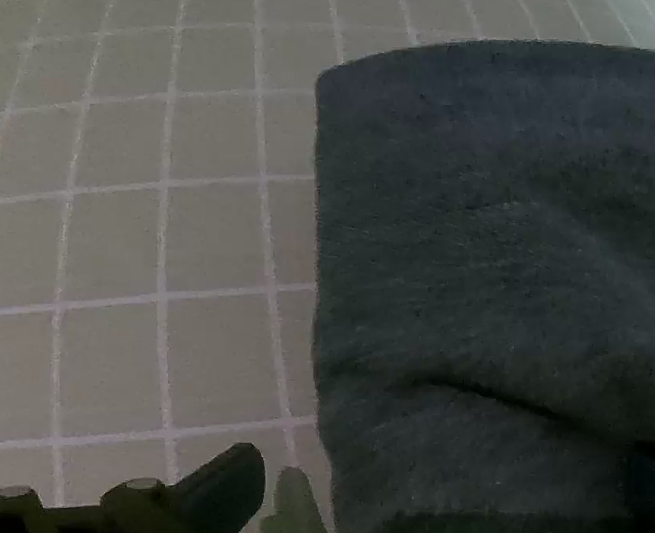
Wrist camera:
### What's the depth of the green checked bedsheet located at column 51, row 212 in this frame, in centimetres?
About 19.2 cm

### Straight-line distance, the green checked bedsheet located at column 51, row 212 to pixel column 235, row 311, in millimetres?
About 78 mm

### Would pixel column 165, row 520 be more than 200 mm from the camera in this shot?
No

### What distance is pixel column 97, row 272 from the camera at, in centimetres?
About 18.3 cm

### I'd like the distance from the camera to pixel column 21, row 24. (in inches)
About 9.3 in

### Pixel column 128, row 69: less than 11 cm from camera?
No

